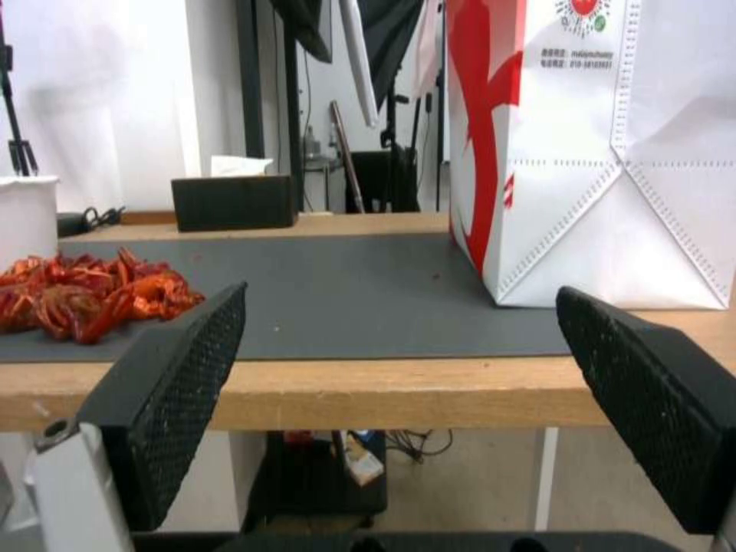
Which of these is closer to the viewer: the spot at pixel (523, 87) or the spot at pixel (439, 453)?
the spot at pixel (523, 87)
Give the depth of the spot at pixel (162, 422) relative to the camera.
roughly 7.5 centimeters
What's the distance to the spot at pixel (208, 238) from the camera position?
roughly 66.4 centimeters
